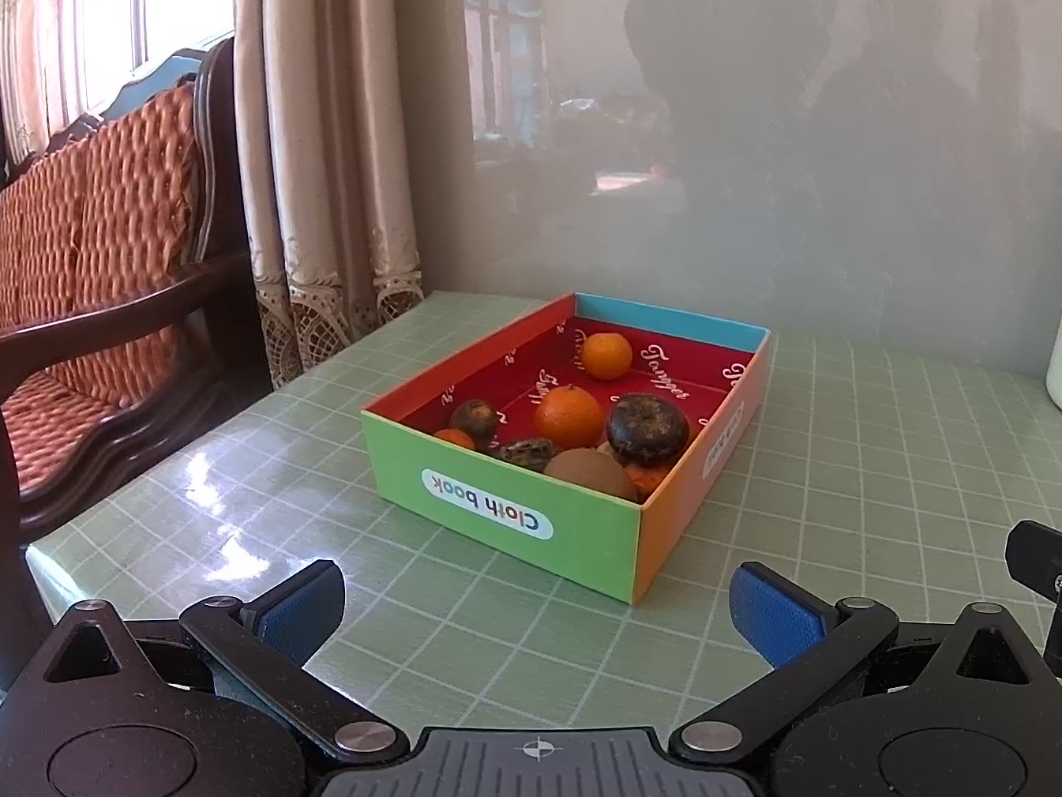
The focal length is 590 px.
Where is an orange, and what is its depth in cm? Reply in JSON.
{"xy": [607, 354], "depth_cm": 45.7}
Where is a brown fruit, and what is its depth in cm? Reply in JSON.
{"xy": [585, 468], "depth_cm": 28.4}
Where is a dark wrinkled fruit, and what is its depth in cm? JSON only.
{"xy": [647, 429], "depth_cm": 31.4}
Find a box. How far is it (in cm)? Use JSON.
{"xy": [707, 365], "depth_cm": 45.1}
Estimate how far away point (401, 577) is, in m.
0.288
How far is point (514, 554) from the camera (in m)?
0.297
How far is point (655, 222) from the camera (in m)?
0.614
